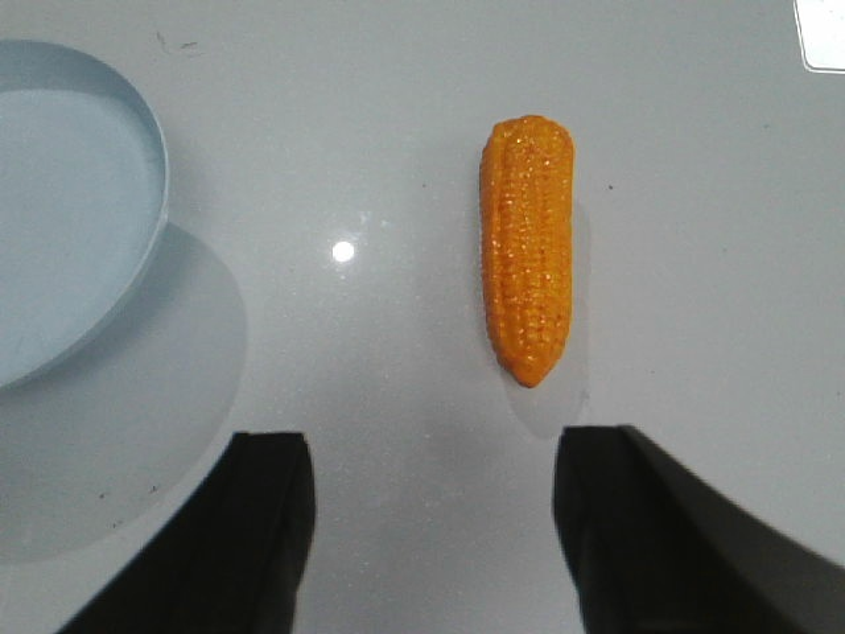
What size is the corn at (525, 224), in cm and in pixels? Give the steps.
Physical size ≈ 13.1 cm
Endpoints: (523, 386), (528, 116)
Size in pixels = √((528 − 523)² + (386 − 116)²) = 270 px
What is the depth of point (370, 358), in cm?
31.1
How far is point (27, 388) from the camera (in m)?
0.316
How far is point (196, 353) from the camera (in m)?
0.319
